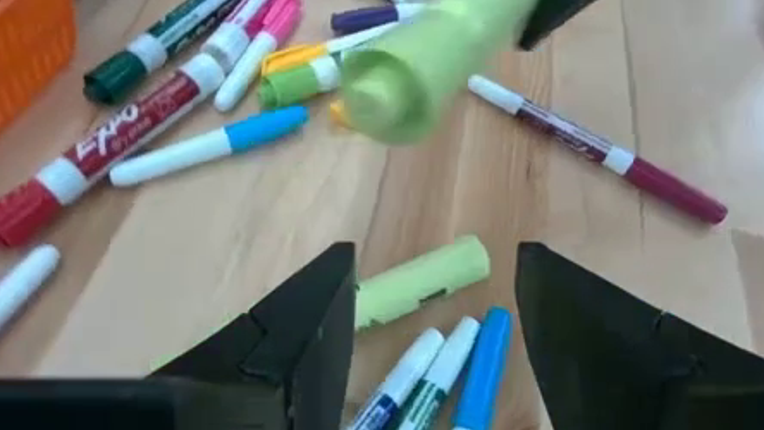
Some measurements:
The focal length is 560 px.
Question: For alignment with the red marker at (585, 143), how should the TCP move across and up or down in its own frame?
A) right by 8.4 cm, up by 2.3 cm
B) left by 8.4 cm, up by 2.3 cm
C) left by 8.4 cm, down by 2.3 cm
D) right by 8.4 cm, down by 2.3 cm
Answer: D

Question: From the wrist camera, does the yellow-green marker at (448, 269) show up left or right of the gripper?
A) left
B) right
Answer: B

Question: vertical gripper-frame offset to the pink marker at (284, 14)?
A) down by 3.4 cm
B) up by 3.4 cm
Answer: B

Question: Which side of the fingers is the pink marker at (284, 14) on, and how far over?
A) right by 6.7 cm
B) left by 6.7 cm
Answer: B

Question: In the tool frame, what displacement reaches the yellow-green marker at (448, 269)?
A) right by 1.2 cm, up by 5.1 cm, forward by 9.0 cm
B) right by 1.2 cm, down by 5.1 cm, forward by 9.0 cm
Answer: B

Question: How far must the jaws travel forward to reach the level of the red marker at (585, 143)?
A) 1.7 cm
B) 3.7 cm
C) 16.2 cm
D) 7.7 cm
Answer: C

